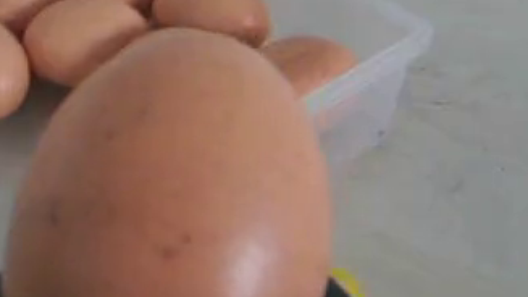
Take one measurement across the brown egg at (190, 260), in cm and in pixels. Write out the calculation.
Physical span ~ 4.0 cm
Edges: (12, 224), (324, 287)
Span in pixels = sqrt((324 - 12)**2 + (287 - 224)**2) = 318 px
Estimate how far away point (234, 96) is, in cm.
10.1
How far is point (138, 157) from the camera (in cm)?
9.4
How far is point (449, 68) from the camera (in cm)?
39.6
